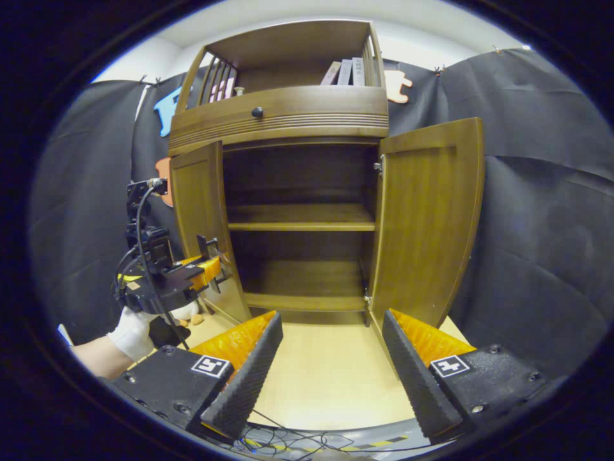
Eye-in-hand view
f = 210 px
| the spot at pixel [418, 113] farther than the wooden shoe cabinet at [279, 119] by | 46 cm |
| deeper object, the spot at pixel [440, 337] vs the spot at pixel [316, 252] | The spot at pixel [316, 252] |
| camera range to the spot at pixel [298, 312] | 67 cm |
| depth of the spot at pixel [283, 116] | 38 cm |
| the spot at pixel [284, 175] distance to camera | 73 cm |
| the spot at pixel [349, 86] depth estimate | 35 cm |
